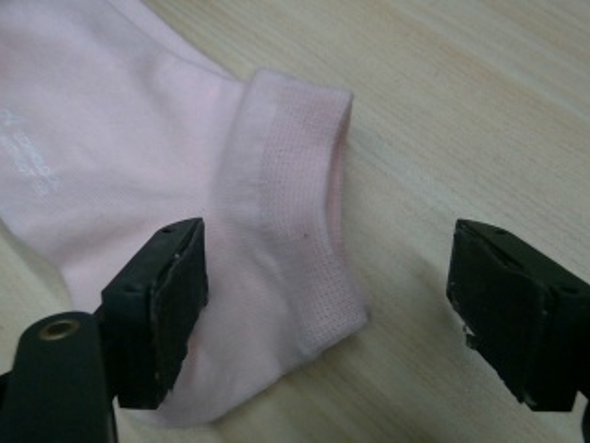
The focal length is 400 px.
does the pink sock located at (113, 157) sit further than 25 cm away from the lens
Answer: nope
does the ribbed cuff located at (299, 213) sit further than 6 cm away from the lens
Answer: yep
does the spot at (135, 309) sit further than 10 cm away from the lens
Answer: nope
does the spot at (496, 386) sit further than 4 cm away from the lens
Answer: yep
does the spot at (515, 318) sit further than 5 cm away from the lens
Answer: yep
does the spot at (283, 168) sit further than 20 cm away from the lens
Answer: nope
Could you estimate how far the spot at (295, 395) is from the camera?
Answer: 10.6 cm
